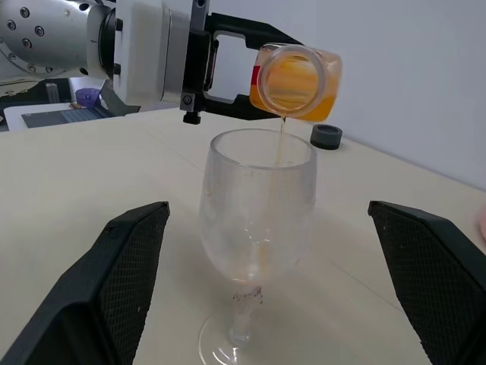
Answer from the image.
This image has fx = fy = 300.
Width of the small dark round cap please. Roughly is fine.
Roughly 62 mm
